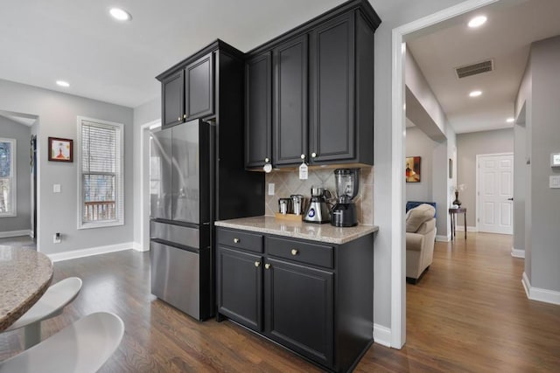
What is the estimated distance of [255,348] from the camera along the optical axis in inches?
80.2

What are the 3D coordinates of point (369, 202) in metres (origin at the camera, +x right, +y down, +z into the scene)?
(0.72, 0.13, 2.19)

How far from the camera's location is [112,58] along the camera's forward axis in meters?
3.30

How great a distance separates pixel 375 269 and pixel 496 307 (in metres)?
1.63

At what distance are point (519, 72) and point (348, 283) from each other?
4.06m

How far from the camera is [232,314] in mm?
2277

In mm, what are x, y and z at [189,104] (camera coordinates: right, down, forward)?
(-910, -826, 2752)

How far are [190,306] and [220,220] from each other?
0.83m

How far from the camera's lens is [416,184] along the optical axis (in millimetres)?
6695

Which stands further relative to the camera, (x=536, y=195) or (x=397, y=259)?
(x=536, y=195)

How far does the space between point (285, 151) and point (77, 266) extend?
149 inches

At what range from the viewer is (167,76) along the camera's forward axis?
301 centimetres

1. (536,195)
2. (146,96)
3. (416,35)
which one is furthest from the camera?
(146,96)

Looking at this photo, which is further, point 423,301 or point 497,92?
point 497,92

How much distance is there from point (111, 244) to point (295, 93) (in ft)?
14.9

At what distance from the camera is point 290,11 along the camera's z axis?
2.40 meters

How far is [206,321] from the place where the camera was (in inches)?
96.0

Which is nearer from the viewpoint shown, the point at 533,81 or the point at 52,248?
the point at 533,81

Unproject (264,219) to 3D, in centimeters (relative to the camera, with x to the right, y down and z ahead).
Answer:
(-14, 31, 256)

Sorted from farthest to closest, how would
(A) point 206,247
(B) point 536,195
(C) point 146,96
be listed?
(C) point 146,96
(B) point 536,195
(A) point 206,247

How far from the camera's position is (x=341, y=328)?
1703mm

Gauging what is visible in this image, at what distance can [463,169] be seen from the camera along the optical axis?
7520 millimetres

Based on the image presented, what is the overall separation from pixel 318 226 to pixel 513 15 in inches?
107
